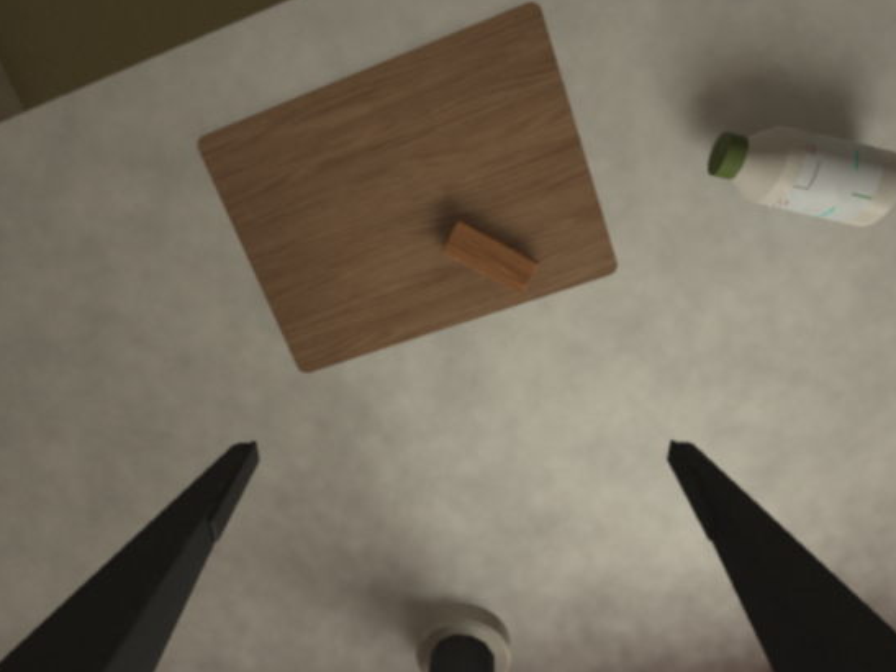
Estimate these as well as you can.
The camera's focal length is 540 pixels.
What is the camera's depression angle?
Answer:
about 70 deg
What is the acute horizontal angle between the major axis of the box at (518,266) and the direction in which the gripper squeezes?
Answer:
about 28 deg
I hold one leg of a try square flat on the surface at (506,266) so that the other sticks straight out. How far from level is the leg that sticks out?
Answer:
about 90 deg
